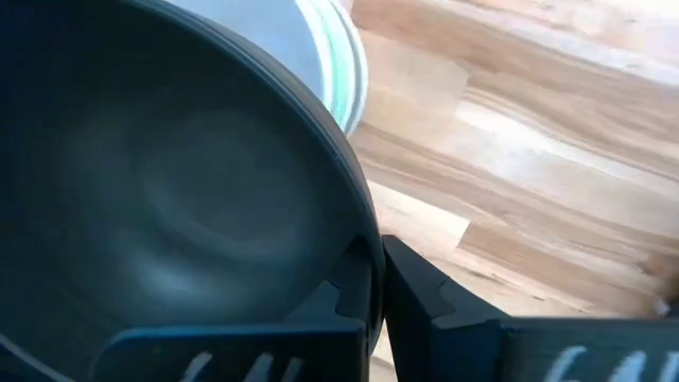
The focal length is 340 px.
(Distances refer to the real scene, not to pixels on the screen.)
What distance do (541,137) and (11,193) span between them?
341 mm

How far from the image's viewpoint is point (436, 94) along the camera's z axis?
30.9cm

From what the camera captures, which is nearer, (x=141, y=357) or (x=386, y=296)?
(x=141, y=357)

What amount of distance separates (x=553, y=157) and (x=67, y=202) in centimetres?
33.5

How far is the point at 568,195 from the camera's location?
30.6 cm

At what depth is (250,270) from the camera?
14.6 cm

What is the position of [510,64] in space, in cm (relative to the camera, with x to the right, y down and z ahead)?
(13.7, -10.5, 28.4)

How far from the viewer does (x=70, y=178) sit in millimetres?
129

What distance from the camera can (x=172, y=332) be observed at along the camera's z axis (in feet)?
0.118

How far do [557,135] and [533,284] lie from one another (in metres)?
0.151

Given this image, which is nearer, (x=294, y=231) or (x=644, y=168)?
(x=294, y=231)

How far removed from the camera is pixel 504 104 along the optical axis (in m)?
0.296

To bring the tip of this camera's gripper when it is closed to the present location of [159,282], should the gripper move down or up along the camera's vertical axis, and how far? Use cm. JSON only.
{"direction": "down", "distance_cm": 2.0}

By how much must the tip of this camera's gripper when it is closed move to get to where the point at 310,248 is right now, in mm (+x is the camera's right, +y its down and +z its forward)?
(-24, 4, 26)

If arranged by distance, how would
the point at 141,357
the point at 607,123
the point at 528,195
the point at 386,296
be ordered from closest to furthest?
the point at 141,357, the point at 386,296, the point at 607,123, the point at 528,195

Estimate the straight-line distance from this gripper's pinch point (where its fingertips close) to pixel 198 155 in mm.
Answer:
79

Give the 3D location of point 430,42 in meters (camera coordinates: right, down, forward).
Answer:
(0.073, -0.128, 0.296)

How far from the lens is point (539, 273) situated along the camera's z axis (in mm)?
337

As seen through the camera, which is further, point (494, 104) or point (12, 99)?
point (494, 104)

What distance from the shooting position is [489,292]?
1.182 feet

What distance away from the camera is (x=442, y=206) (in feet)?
1.130

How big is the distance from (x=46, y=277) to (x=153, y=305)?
0.040 metres

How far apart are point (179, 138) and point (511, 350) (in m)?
0.129

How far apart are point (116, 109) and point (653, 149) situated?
364 millimetres

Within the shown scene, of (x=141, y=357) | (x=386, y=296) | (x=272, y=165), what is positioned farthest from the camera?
(x=272, y=165)

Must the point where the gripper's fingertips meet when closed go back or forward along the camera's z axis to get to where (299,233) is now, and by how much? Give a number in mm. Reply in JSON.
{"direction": "forward", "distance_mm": 27}

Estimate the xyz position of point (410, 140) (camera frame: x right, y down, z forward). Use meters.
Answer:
(0.062, -0.049, 0.332)
